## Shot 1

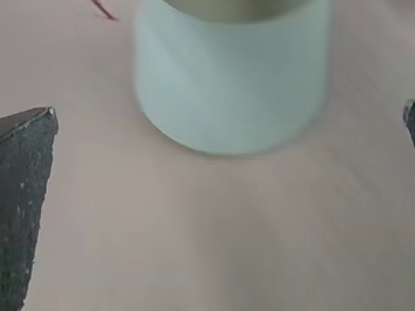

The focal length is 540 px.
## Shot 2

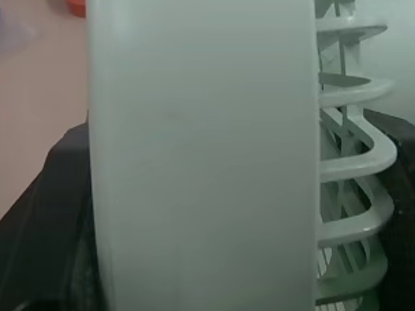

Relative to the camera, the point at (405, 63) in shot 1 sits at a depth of 9.0 in.
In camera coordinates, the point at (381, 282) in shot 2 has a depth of 3.0 in.
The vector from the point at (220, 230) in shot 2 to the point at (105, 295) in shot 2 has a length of 0.6 in.
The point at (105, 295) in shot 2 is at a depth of 2.5 in.
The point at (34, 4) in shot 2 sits 19.5 in from the camera.
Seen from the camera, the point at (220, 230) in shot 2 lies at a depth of 2.3 in.
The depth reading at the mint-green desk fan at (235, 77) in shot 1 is 6.9 in.
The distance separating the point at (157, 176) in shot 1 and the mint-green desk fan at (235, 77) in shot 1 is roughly 1.9 in.
